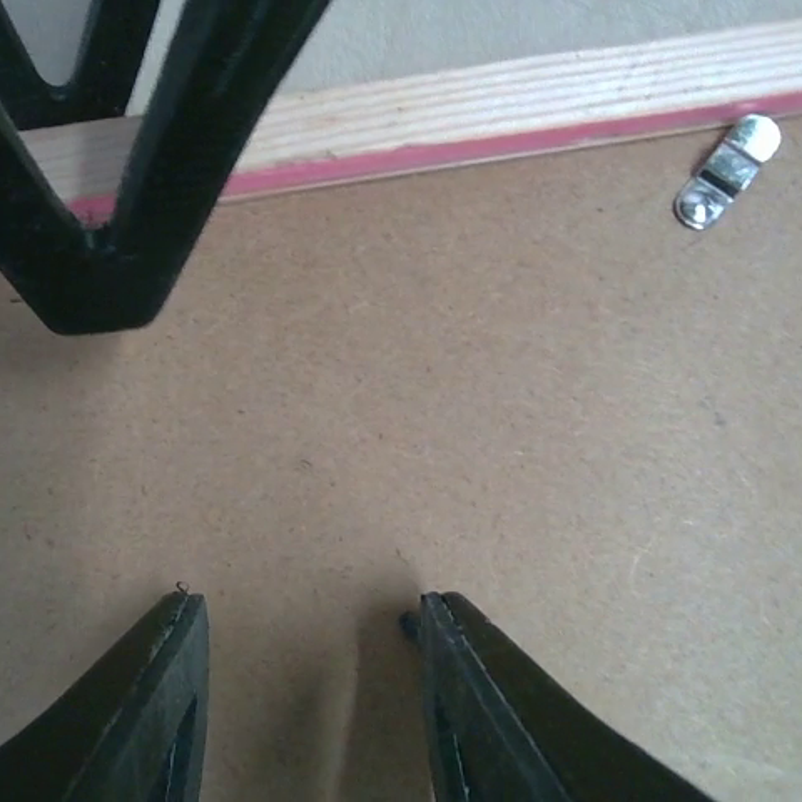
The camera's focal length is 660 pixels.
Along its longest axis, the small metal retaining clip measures 2.6 centimeters.
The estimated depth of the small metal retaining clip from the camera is 12.3 centimeters.
